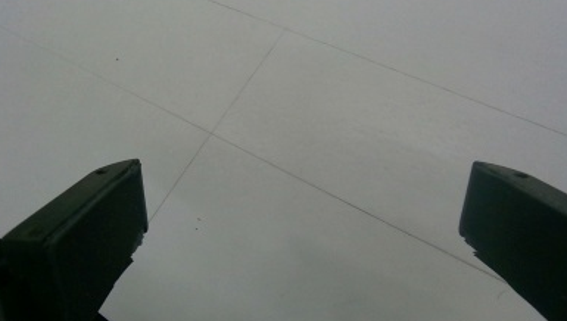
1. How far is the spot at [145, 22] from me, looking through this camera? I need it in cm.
About 22.8cm from the camera.
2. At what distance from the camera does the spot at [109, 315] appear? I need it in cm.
15.6cm or so.
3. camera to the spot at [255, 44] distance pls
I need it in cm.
Around 21.7cm.
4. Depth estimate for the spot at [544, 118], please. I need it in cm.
Maybe 19.0cm.
